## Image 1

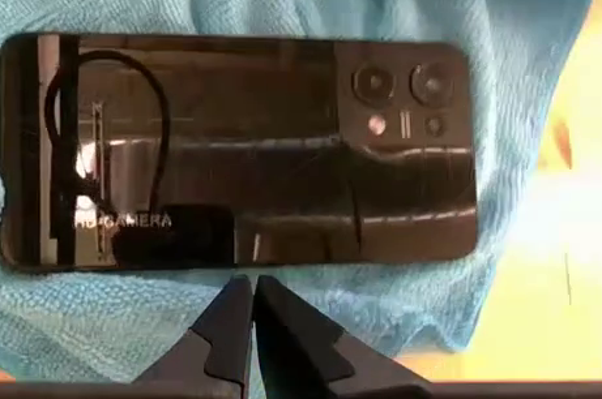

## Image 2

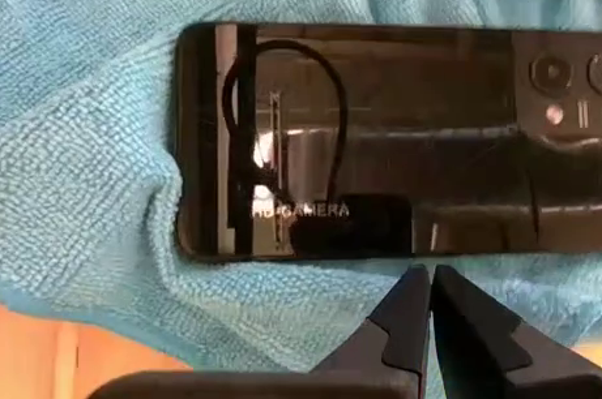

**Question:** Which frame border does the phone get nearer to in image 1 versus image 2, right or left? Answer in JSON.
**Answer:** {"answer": "left"}

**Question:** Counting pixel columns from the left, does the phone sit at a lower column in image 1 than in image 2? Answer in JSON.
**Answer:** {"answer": "yes"}

